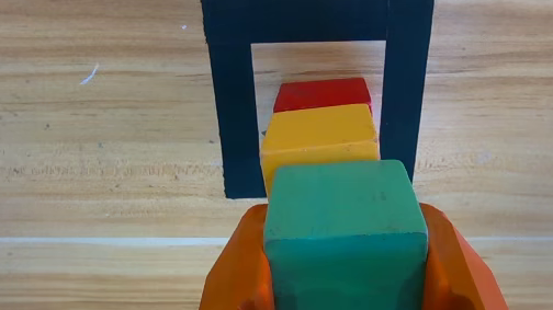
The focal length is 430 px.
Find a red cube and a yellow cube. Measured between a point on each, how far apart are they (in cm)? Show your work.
Red cube: at (323, 94), depth ≈ 18.7 cm
Yellow cube: at (318, 135), depth ≈ 14.6 cm
Gap across the image ≈ 2.3 cm
Depth gap = 18.7 - 14.6 = 4.1 cm
Distance = √(gap across the image² + depth gap²) = √(2.3² + 4.1²) = 4.7 cm
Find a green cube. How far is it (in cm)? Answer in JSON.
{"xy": [342, 230], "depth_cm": 11.0}
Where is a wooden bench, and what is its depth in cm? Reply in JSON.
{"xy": [85, 148], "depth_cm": 22.6}
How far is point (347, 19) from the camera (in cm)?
19.4
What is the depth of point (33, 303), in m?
0.282
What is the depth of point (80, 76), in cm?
20.7
